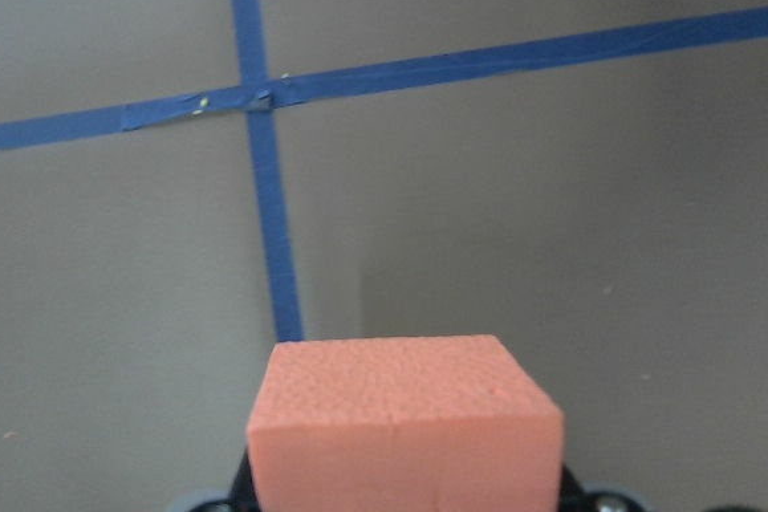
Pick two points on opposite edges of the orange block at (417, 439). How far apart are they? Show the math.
True size ≈ 5.9 cm
Opposite edges: (248, 439), (561, 439)
Size in pixels = 561 - 248 = 313 px
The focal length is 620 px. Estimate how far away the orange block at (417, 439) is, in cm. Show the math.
Distance from the camera = focal length · true size / size in pixels = 620 · 5.9 / 313 = 11.7 cm
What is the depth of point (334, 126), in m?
0.218
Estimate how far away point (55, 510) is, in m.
0.233
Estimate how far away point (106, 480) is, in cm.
23.0
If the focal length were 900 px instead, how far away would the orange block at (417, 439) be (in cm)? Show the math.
Distance from the camera = focal length · true size / size in pixels = 900 · 5.9 / 313 = 17.0 cm
